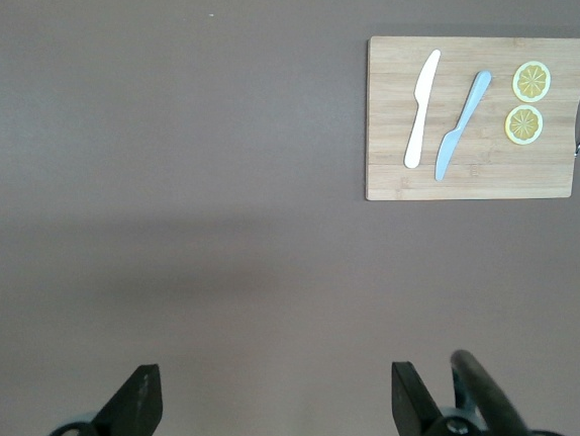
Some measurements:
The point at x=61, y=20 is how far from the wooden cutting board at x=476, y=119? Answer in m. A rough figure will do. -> Roughly 0.62 metres in a straight line.
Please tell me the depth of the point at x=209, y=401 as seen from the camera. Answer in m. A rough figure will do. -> About 0.65 metres.
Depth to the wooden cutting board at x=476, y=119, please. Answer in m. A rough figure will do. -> It's roughly 0.58 metres from the lens.
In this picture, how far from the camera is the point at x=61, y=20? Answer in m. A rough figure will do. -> Approximately 0.56 metres.
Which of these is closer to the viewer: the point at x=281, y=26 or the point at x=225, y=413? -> The point at x=281, y=26 is closest.
